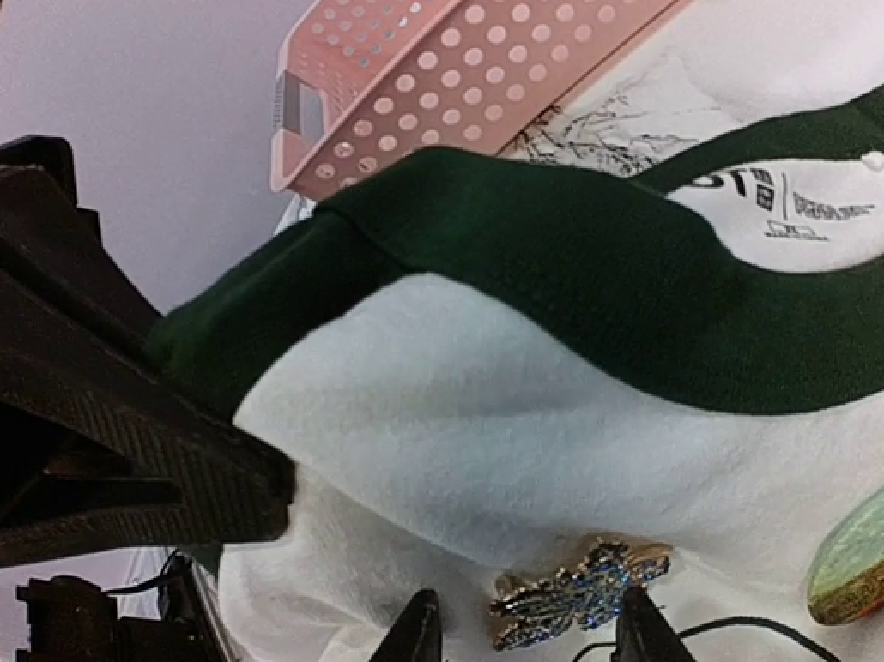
Q: After a vertical flip of this frame, where would the brooch near (x=581, y=597) appear: right or left?
A: right
Q: If I flick the brooch near (x=581, y=597) sideways toward whichever left-or-right border of the image is farthest, does it go left or right?
A: left
